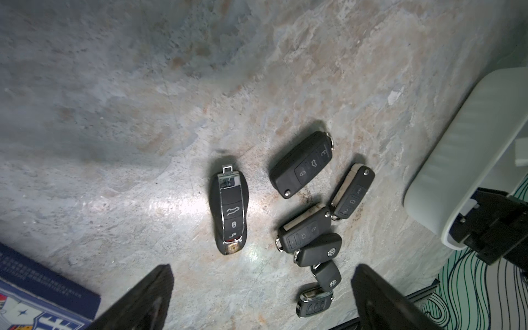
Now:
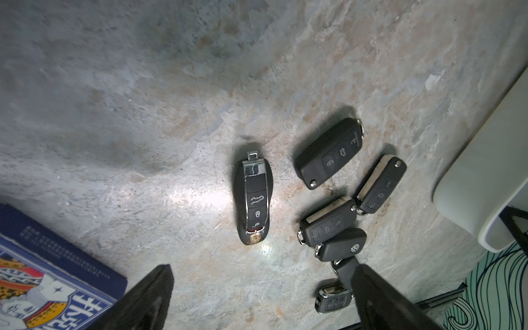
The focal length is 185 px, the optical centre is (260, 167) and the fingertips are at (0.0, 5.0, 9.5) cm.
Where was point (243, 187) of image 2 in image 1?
[218, 199]
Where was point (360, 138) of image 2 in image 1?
[330, 149]
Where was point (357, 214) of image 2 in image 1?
[332, 220]
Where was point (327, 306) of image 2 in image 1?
[307, 310]
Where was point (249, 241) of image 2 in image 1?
[227, 251]
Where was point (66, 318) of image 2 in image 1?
out of view
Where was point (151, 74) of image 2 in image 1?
[124, 93]
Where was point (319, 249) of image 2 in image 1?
[298, 255]
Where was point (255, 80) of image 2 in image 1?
[228, 98]
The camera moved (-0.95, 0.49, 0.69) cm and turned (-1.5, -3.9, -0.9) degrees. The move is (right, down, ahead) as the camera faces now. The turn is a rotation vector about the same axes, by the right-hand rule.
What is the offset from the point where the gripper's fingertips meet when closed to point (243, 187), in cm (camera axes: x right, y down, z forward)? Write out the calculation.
Same point in image 1: (218, 199)
Lens distortion: small
Without the rotation = (218, 199) rotated by (1.5, 3.9, 0.9) degrees = (231, 193)
Parallax in x = 231 - 243 = -12 px
Pixels from centre = 231 - 260 = -29 px
Depth = (focal length · move right - pixels from centre · move ahead) / parallax = (185 · (-0.95) - (-29) · 0.69) / (-12) = (-175.75 - (-20.01)) / (-12) = -155.74 / (-12) = 13.0 cm
Right of the camera = (x - centre x) · depth / focal length = (243 - 260) · 13.0 / 185 = -1.2 cm
Down from the camera = (y - centre y) · depth / focal length = (187 - 167) · 13.0 / 185 = 1.4 cm
From the fingertips = (right, down, depth) - fingertips = (-1.2, 1.4, 13.0) - (0.0, 5.0, 9.5) = (-1.2, -3.6, 3.5) cm
Between the fingers? no
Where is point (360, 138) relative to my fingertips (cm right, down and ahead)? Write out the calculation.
Same point in image 1: (330, 149)
Lens distortion: small
Without the rotation = (330, 149) rotated by (1.5, 3.9, 0.9) degrees = (345, 145)
Parallax in x = 345 - 360 = -15 px
Pixels from centre = 345 - 260 = 85 px
Depth = (focal length · move right - pixels from centre · move ahead) / parallax = (185 · (-0.95) - 85 · 0.69) / (-15) = (-175.75 - 58.65) / (-15) = -234.4 / (-15) = 15.6 cm
Right of the camera ≈ 8.4 cm
Down from the camera ≈ -2.3 cm
From the fingertips = (right, down, depth) - fingertips = (8.4, -2.3, 15.6) - (0.0, 5.0, 9.5) = (8.4, -7.3, 6.1) cm
Between the fingers? no
